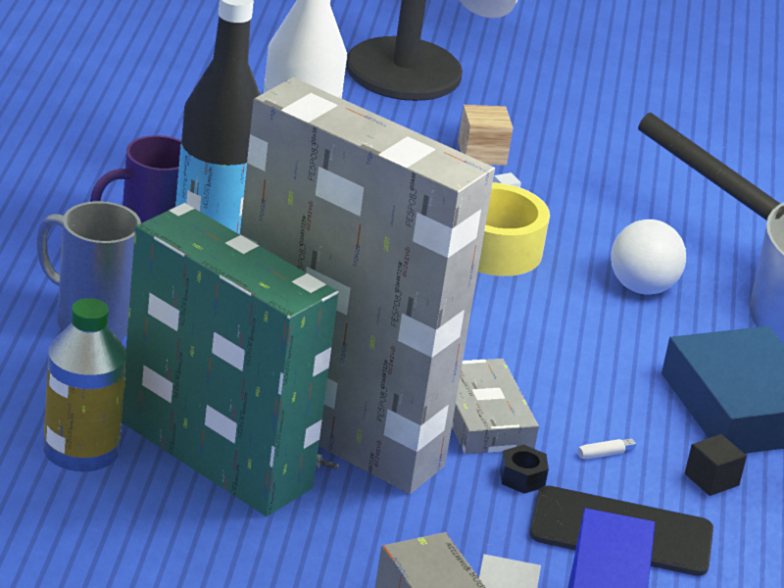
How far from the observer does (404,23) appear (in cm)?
267.0

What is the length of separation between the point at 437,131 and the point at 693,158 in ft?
1.060

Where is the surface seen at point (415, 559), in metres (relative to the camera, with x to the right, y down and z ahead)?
(0.018, 0.207, 1.897)

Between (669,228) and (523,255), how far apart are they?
0.145 metres

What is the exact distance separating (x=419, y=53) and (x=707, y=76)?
340mm

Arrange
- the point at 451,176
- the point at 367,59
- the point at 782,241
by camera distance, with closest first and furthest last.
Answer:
the point at 451,176 < the point at 782,241 < the point at 367,59

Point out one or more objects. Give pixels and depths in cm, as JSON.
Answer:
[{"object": "cube", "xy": [485, 133], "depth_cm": 254.7}, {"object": "block", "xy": [715, 465], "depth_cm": 211.2}]

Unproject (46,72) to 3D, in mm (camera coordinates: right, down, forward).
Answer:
(-373, -240, 2620)

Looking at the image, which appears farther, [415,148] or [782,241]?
[782,241]

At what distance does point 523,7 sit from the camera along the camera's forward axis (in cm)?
289.2

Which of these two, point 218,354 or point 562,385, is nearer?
point 218,354

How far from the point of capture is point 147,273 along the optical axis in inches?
79.39

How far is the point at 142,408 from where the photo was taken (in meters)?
2.087

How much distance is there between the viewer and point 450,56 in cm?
273.4

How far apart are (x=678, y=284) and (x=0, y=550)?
78.8cm

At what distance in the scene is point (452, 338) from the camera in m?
2.020

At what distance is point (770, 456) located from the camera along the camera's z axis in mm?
2192

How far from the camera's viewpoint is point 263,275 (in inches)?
77.33
